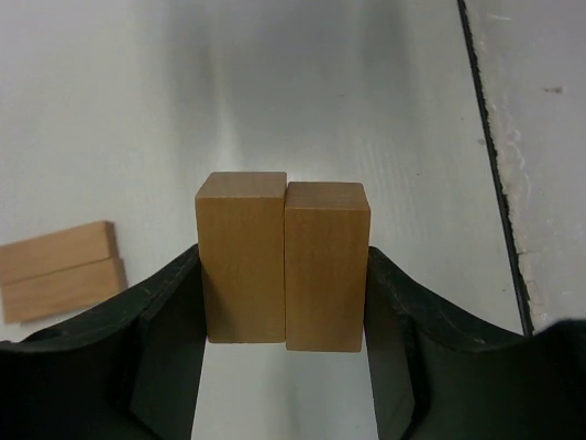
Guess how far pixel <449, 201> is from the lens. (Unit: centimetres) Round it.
26 centimetres.
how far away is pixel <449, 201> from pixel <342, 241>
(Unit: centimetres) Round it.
roughly 16 centimetres
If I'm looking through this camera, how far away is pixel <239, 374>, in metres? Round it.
About 0.27 metres from the camera.
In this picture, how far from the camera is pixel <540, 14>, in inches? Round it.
The depth is 10 inches.
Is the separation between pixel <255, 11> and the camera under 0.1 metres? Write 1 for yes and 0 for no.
0
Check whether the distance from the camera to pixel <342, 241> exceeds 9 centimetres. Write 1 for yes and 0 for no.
1
